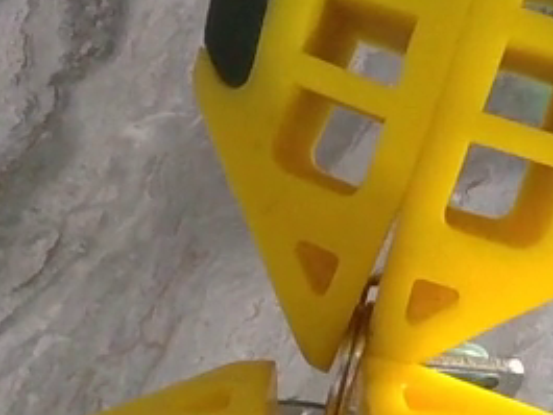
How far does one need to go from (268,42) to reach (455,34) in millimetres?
19

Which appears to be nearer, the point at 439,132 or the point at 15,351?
the point at 439,132

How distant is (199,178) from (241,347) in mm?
108

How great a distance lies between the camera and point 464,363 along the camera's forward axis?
0.378 meters

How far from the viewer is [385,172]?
8.4 centimetres

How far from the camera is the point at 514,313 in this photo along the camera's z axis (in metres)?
0.087

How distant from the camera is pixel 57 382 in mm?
416

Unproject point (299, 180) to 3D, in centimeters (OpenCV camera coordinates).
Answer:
(0.2, -0.3, 8.8)

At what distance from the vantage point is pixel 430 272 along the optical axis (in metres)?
0.088

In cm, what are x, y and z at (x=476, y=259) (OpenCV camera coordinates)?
(2.1, 0.5, 8.6)

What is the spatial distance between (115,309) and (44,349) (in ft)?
0.129

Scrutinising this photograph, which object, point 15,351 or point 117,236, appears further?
point 117,236

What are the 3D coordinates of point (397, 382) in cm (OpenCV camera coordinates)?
(1.2, 1.7, 8.5)

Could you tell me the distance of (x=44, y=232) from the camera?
468 mm

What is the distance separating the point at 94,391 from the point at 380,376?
13.62 inches

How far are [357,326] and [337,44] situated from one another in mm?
32

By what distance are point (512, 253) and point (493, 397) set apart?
14 millimetres

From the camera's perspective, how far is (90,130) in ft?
1.662

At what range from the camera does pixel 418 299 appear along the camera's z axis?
0.302 ft

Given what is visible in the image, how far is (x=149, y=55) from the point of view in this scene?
1.761ft

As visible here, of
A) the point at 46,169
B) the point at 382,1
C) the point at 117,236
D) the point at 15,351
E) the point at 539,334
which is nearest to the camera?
the point at 382,1

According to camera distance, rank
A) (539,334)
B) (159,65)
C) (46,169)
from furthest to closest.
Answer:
(159,65) → (46,169) → (539,334)

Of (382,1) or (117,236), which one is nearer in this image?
(382,1)
